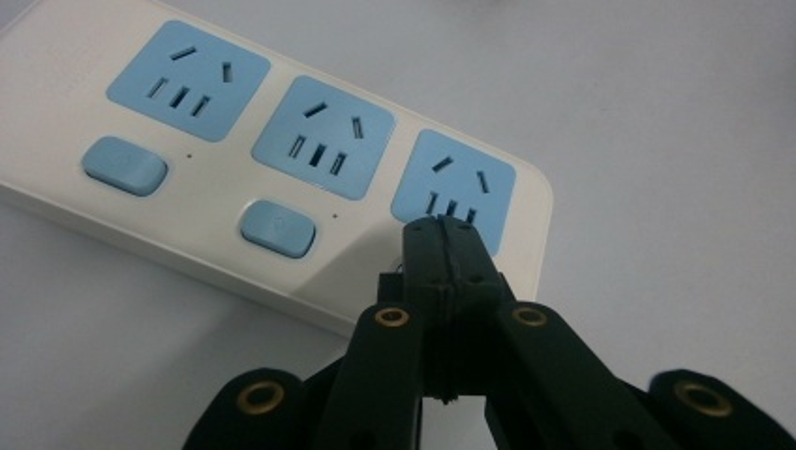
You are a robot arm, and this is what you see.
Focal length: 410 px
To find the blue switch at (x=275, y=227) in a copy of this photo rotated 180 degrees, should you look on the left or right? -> Right.
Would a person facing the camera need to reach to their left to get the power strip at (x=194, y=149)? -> No.
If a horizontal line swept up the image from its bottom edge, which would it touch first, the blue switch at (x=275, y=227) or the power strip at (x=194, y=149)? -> The blue switch.
